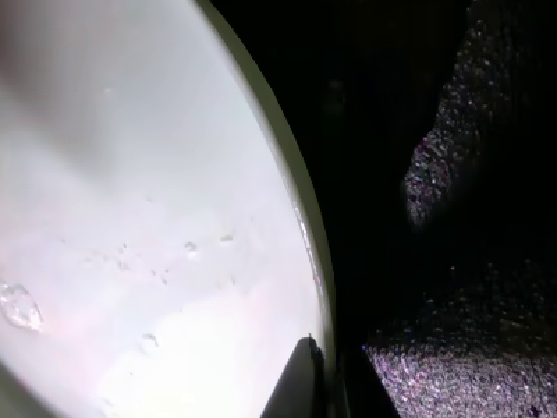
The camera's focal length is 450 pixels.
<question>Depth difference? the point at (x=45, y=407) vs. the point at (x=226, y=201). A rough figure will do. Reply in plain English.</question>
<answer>It's 0.06 m farther away.</answer>
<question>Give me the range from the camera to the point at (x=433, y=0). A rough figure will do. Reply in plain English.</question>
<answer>Maybe 0.08 m.</answer>
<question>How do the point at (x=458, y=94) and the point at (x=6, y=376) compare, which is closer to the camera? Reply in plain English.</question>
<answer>Looks like the point at (x=458, y=94).</answer>
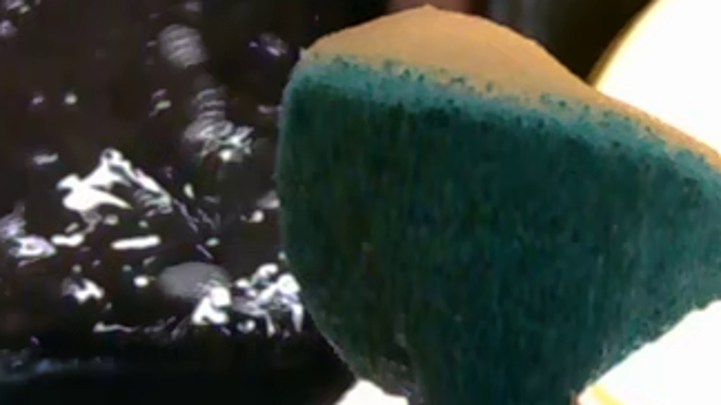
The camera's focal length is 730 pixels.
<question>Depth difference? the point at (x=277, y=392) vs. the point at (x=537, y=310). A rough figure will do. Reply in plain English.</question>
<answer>It's 0.15 m farther away.</answer>
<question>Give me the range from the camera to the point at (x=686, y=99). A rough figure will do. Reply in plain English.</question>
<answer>Maybe 0.22 m.</answer>
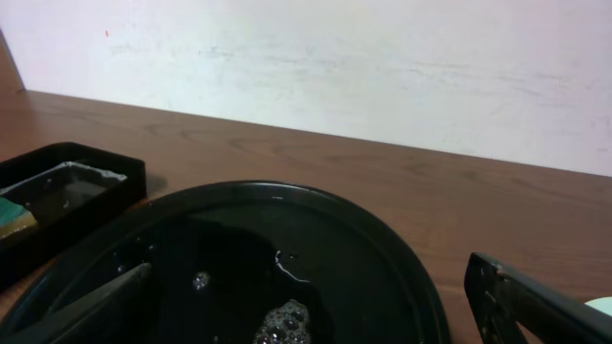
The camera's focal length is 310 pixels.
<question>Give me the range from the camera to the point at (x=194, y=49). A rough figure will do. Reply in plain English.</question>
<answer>Maybe 0.62 m.</answer>
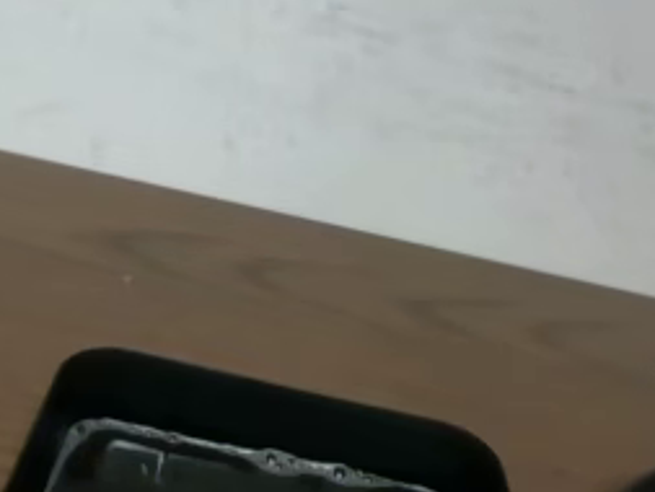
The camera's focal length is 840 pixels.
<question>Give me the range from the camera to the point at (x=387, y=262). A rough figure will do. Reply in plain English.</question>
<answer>Maybe 0.58 m.</answer>
